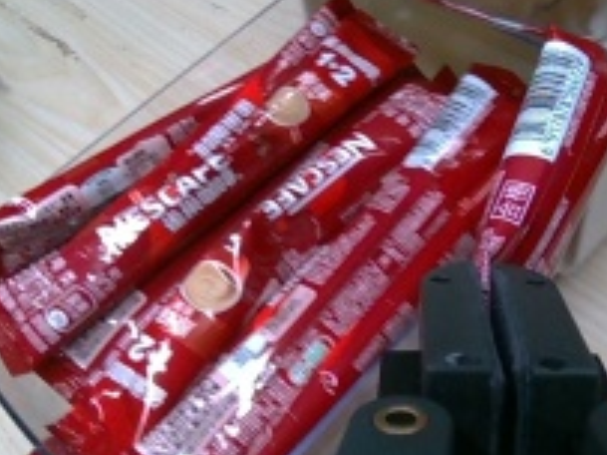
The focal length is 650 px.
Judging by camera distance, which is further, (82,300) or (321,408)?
(82,300)

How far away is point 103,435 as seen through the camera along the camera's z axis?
0.168 meters

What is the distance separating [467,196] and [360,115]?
0.058 meters

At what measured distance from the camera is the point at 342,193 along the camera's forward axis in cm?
18.9

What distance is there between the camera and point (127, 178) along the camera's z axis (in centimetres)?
20.9

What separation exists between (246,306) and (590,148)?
0.321 ft

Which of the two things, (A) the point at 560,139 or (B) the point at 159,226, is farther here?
(B) the point at 159,226

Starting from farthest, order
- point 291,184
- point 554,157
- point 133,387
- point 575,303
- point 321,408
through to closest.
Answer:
point 575,303 > point 291,184 > point 133,387 > point 321,408 > point 554,157

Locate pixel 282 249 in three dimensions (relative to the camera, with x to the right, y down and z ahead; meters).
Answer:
(-0.005, 0.006, 0.186)

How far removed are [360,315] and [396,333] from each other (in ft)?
0.035

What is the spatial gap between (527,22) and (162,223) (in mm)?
112

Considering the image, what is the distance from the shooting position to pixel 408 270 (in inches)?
6.11

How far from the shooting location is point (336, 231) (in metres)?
0.179

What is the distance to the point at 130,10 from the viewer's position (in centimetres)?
41.3

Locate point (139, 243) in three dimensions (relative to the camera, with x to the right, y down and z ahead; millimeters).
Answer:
(-43, 5, 184)

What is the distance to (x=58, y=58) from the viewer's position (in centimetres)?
38.8

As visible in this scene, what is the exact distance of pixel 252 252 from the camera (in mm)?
184

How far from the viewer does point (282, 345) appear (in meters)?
0.158

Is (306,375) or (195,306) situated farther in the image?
(195,306)

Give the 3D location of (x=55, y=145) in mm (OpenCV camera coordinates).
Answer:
(-115, -38, 335)

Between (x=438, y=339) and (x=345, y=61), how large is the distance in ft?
0.478

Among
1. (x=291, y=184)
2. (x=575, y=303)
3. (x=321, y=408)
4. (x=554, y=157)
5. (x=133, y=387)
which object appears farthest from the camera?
(x=575, y=303)

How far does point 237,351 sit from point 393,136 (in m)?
0.078
